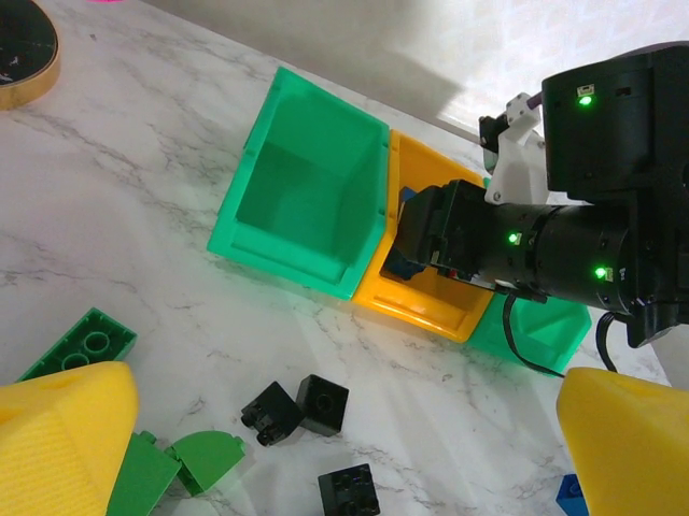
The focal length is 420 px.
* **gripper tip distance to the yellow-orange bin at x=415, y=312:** 27.7 centimeters.
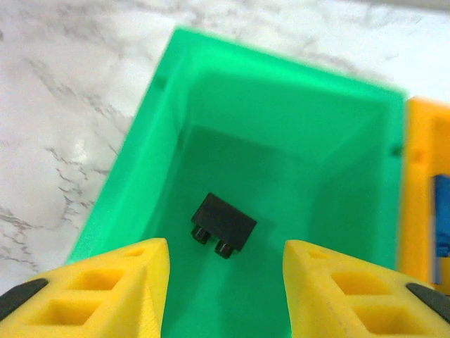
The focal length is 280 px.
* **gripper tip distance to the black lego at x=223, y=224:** 5.5 centimeters.
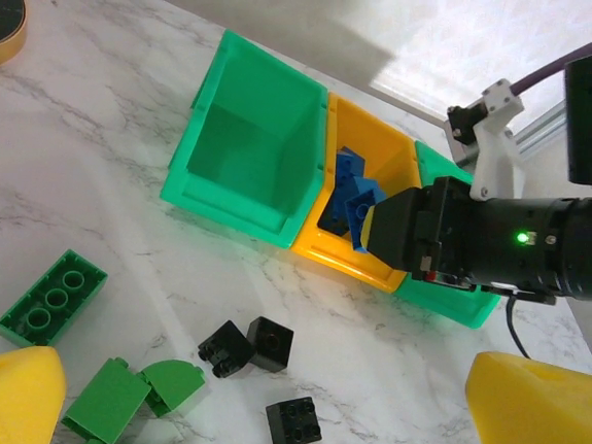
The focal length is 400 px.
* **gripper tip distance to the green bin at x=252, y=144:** 37.3 centimeters.
